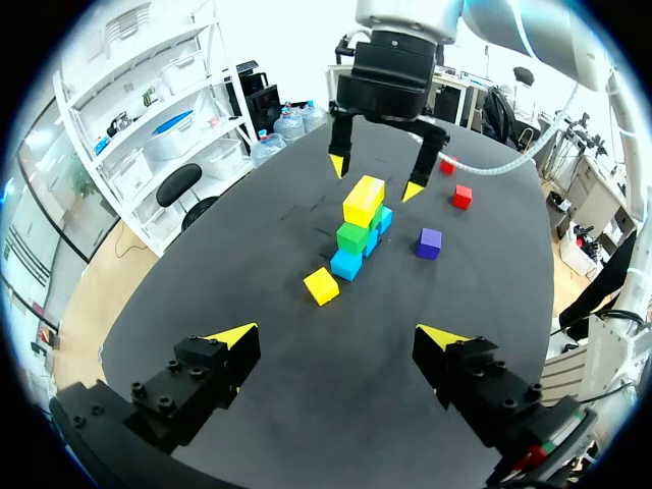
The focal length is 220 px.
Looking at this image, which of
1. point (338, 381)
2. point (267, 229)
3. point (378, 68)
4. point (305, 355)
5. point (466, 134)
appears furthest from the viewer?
point (466, 134)

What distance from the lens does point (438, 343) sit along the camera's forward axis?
0.261 ft

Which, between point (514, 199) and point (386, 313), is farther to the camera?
point (514, 199)

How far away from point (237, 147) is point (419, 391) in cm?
181.0

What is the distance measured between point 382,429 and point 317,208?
0.345 meters

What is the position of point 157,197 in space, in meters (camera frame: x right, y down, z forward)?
(-0.951, -0.280, 0.826)

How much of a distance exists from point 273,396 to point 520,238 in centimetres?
47.1

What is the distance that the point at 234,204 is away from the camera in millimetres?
401

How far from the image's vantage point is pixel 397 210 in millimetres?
351

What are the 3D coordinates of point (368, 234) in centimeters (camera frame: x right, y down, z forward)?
(4.1, -1.8, 26.7)

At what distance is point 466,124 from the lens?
189.5 centimetres

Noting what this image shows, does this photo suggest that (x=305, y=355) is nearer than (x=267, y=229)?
Yes

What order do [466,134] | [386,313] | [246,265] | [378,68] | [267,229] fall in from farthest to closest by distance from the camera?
1. [466,134]
2. [267,229]
3. [246,265]
4. [386,313]
5. [378,68]

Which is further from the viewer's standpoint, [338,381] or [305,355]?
[305,355]

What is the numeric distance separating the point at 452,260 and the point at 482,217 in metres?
0.132

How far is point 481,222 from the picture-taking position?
322mm

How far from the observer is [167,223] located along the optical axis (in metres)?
1.132

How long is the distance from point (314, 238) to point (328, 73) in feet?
9.762

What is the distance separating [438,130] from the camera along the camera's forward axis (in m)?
0.176

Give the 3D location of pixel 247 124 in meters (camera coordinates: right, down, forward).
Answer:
(-0.686, -0.965, 1.356)

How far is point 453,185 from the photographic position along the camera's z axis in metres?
0.382

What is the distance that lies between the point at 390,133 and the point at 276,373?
60.6 cm

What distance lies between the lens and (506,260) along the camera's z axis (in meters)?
0.273
